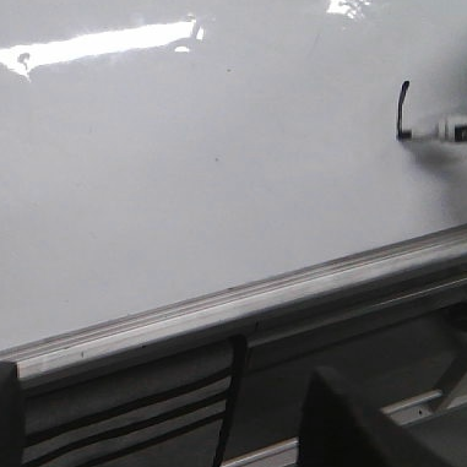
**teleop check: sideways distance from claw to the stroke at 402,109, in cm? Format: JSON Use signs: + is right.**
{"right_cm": 14}

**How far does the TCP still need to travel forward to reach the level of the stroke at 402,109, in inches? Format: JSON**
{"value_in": 10}

